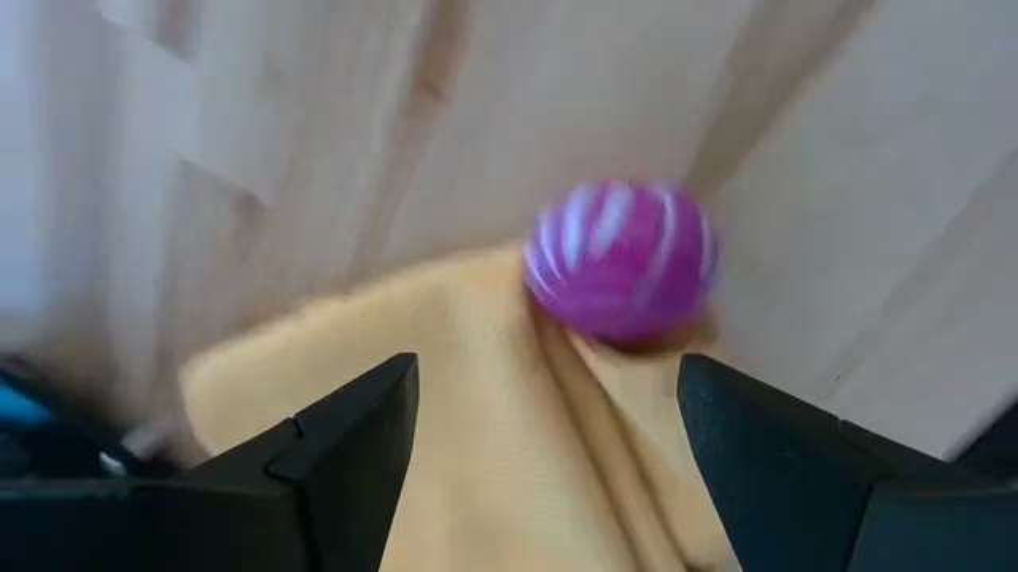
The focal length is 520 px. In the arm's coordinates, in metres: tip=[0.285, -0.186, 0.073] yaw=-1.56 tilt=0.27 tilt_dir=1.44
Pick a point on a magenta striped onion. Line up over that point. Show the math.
Magenta striped onion: at (619, 261)
Spot straight below the gripper: (589, 310)
Gap right in the picture ≈ 0.007 m
Gap up in the picture ≈ 0.016 m
Picture right, in the arm's axes = (cos(yaw), sin(yaw)) = (cos(-1.56), sin(-1.56)) = (0.011, -1.000)
Picture up, in the arm's axes = (-sin(yaw), cos(yaw)) = (1.000, 0.011)
Move = gap right × picture right + gap up × picture up = 0.007 × (0.011, -1.000) + 0.016 × (1.000, 0.011) = (0.016, -0.007) m
New position = tip + move = (0.285, -0.186) + (0.016, -0.007) = (0.301, -0.193) m
Distance to move = √(0.016² + (-0.007)²) = 0.017 m
Already lined up (within 0.02 m)? 0.017 < 0.02, so yes
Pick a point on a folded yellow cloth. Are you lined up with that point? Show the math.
Folded yellow cloth: at (476, 429)
Spot straight below the gripper: (589, 310)
Gap right in the picture ≈ -0.042 m
Gap up in the picture ≈ -0.055 m
Picture right, in the arm's axes = (cos(yaw), sin(yaw)) = (cos(-1.56), sin(-1.56)) = (0.011, -1.000)
Picture up, in the arm's axes = (-sin(yaw), cos(yaw)) = (1.000, 0.011)
Move = gap right × picture right + gap up × picture up = -0.042 × (0.011, -1.000) + (-0.055) × (1.000, 0.011) = (-0.055, 0.041) m
New position = tip + move = (0.285, -0.186) + (-0.055, 0.041) = (0.230, -0.145) m
Distance to move = √((-0.055)² + 0.041²) = 0.069 m
Lined up (within 0.02 m)? 0.069 ≥ 0.02, so no
